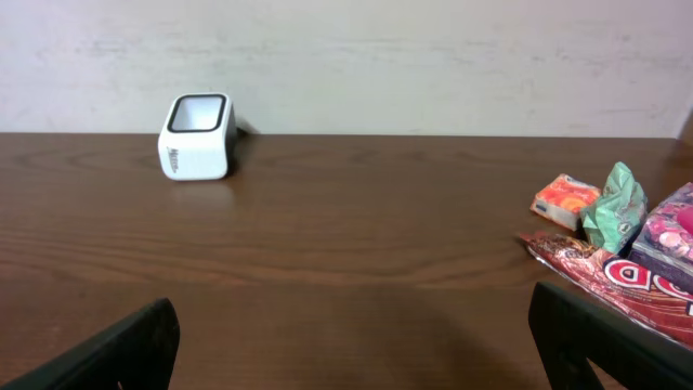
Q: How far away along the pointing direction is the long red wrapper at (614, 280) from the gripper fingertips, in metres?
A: 0.172m or so.
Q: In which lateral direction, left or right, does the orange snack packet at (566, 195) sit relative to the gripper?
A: Hmm, right.
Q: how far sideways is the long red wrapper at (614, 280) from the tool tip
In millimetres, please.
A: Just about 233mm right.
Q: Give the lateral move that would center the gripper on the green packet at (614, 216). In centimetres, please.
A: Looks like 25.9cm right.
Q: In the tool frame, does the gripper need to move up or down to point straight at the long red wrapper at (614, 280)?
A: To aim directly at the long red wrapper at (614, 280), the end effector must shift, in its own frame, down.
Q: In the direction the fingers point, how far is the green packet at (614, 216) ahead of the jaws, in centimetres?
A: I'd say 22.5cm.
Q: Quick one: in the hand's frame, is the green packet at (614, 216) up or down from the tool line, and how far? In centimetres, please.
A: The TCP, moving up or down in the tool frame to center on the green packet at (614, 216), needs to go 8.7cm down.
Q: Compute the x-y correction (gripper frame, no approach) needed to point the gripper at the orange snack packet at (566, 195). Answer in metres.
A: It's 0.251m right and 0.095m down in the gripper's frame.
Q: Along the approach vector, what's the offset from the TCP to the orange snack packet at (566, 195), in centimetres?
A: 28.8cm forward.
